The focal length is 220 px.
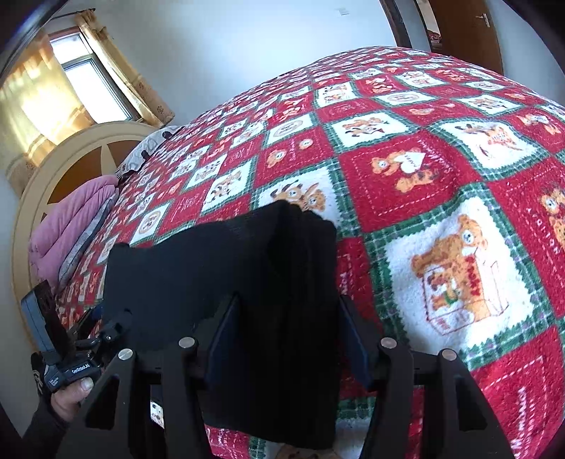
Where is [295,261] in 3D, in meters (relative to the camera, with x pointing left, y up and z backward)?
(-0.007, -0.017, -0.117)

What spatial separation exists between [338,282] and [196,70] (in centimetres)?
257.8

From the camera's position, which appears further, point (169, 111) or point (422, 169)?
point (169, 111)

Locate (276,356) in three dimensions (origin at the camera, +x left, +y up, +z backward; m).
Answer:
(0.003, -0.063, -0.096)

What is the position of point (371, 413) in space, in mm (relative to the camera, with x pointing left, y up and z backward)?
(-42, -87, -69)

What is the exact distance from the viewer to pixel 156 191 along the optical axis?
0.44 m

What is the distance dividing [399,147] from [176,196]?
0.35 m

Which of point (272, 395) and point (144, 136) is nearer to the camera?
point (272, 395)

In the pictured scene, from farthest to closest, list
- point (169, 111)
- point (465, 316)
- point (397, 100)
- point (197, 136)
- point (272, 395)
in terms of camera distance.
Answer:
point (169, 111) > point (197, 136) > point (397, 100) > point (272, 395) > point (465, 316)

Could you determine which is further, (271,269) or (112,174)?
(112,174)

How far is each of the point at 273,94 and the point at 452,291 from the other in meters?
0.79

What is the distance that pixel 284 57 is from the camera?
1710mm

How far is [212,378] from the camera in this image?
0.06 m

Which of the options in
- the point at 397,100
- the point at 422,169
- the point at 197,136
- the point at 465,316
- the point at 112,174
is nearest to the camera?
the point at 465,316

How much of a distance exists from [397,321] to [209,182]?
0.32m

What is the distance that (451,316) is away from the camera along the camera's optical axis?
7.2cm

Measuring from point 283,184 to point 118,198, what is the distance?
946mm

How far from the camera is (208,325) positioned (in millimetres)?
82

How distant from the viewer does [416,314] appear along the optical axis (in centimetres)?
8.5

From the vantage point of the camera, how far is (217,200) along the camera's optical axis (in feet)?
0.89

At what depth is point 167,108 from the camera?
1.58m

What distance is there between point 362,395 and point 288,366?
0.135 ft

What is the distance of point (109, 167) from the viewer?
1097 millimetres
